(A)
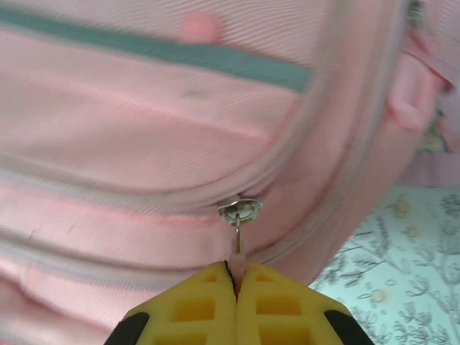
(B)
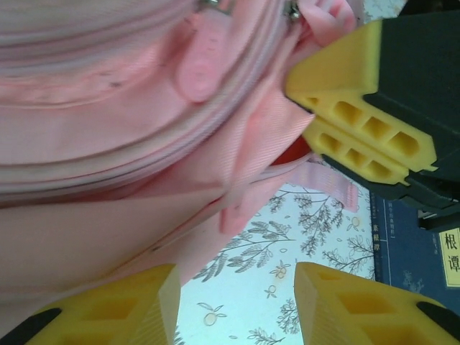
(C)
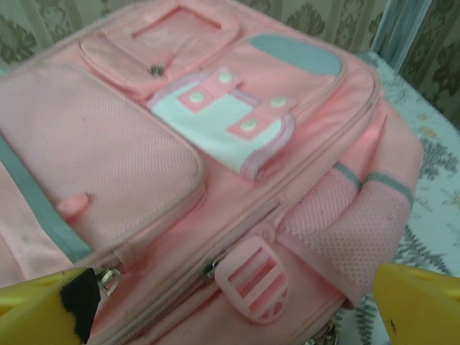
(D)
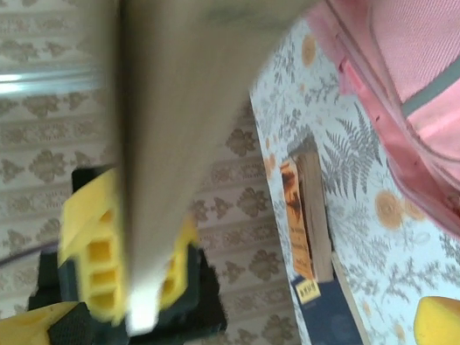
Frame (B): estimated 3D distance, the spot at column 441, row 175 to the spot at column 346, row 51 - 58 mm
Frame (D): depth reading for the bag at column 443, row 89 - 186 mm
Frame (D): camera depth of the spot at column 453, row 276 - 264 mm
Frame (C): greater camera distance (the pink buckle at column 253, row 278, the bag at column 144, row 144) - the bag
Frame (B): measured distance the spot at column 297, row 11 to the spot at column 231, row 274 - 168 mm
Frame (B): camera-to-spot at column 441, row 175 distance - 102 mm
